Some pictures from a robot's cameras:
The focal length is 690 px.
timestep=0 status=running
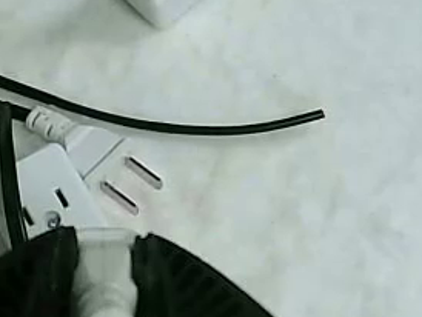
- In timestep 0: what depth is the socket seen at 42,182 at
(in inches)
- Roughly 8.4 inches.
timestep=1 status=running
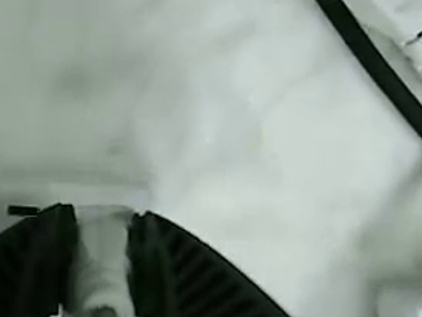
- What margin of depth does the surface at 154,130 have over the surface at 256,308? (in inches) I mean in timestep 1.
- 2.5 inches behind.
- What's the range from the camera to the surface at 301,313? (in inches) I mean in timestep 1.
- The camera is 6.8 inches from the surface at 301,313.
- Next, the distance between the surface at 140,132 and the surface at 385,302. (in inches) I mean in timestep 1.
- I get 2.8 inches.
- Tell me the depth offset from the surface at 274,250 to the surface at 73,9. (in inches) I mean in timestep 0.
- 1.5 inches.
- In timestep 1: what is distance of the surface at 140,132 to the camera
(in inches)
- Somewhere near 6.7 inches.
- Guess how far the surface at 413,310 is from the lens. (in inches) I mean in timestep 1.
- Depth: 6.2 inches.
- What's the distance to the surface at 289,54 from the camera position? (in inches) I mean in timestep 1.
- Roughly 7.0 inches from the viewpoint.
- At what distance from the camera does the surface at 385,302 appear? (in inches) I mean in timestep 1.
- I'd estimate 6.8 inches.
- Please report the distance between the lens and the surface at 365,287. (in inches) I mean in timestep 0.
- 9.0 inches, roughly.
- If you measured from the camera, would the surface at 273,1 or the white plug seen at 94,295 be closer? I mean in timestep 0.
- The white plug seen at 94,295 is closer to the camera.
